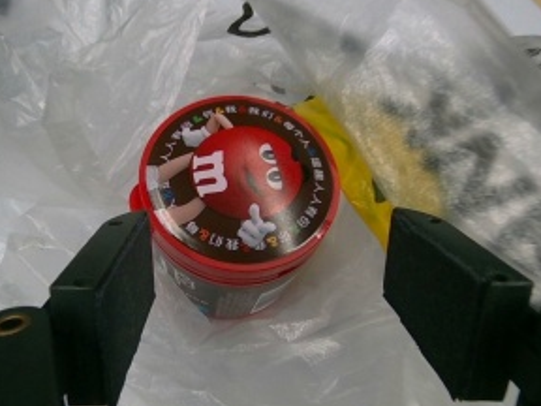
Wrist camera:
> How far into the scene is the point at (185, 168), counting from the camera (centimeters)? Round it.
About 13 cm
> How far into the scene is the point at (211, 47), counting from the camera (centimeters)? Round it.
About 25 cm
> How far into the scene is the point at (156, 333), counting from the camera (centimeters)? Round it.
About 17 cm
